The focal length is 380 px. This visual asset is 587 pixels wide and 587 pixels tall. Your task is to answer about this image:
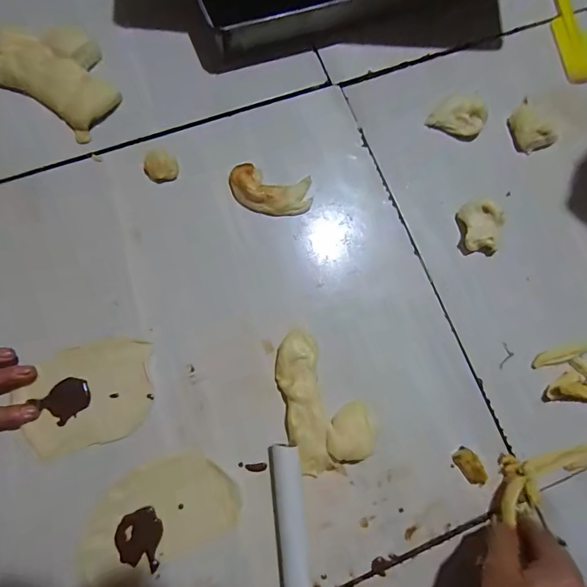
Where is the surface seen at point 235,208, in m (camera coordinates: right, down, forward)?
(-0.094, -0.137, 0.607)

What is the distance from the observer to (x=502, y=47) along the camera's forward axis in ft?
1.633

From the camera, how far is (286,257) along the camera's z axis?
684mm

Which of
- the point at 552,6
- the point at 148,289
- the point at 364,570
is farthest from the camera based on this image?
the point at 148,289

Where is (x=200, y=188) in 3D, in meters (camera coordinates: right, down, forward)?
(-0.139, -0.157, 0.561)

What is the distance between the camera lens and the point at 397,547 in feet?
1.209

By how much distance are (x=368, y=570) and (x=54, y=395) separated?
1.128 feet

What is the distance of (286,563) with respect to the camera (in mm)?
357

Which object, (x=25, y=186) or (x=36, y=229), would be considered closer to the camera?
(x=25, y=186)

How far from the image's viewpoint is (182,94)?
1.528ft

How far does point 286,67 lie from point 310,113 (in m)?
0.059

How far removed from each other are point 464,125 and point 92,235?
535 mm

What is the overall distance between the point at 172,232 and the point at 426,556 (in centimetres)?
53.7

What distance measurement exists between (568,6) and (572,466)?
57.4 cm

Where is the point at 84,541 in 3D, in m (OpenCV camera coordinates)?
(-0.189, 0.223, 0.339)

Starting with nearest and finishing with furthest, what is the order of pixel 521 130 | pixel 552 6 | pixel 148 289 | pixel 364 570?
pixel 364 570 < pixel 521 130 < pixel 552 6 < pixel 148 289

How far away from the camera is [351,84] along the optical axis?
18.20 inches

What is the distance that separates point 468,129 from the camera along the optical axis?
444 mm

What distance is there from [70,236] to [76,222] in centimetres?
2.7

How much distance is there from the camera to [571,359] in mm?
406

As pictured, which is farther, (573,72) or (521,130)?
(573,72)

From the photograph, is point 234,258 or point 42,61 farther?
point 234,258

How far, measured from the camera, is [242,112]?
443 mm
